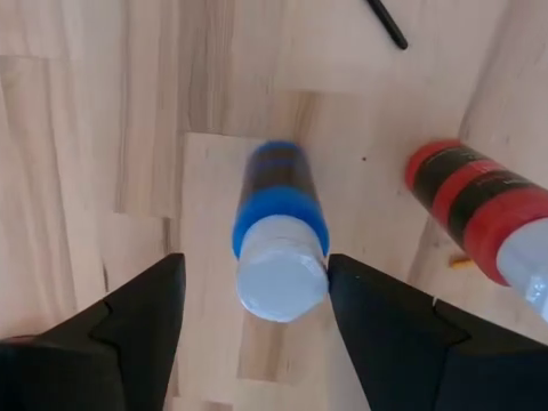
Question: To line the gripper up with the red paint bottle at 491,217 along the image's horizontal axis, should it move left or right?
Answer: Right

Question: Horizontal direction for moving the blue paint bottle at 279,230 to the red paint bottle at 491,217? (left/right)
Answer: Right

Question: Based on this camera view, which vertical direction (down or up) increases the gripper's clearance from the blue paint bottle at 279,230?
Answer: Down

